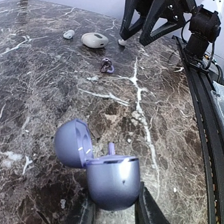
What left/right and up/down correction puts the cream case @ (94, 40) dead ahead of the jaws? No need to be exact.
Left: 4 cm and up: 6 cm.
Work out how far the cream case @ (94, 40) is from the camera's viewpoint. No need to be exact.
33 cm.
